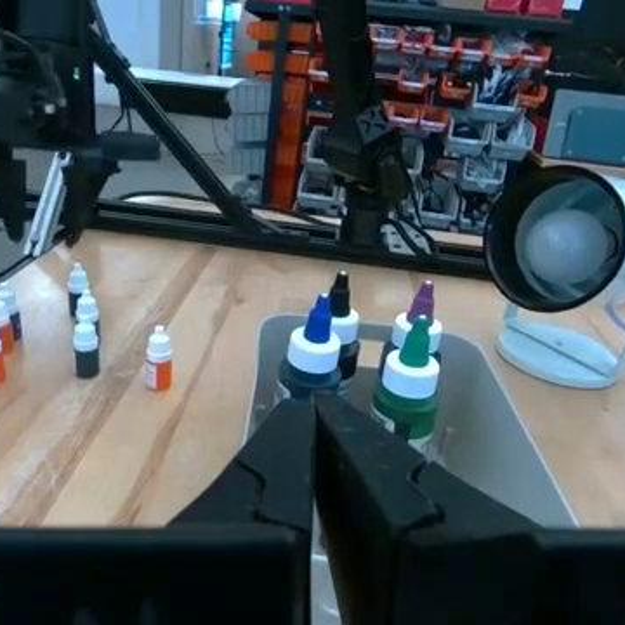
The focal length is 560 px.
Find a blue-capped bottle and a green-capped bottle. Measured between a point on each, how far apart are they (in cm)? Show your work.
Blue-capped bottle: at (309, 367), depth ~ 29.9 cm
Green-capped bottle: at (405, 398), depth ~ 28.9 cm
Gap in the image plane ~ 5.1 cm
Depth gap = 29.9 - 28.9 = 1.0 cm
Total distance = sqrt(gap in the image plane**2 + depth gap**2) = sqrt(5.1**2 + 1.0**2) = 5.2 cm
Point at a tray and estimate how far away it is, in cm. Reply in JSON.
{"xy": [490, 452], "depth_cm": 30.6}
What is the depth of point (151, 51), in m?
4.156
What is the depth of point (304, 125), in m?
2.448
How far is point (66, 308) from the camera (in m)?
0.526
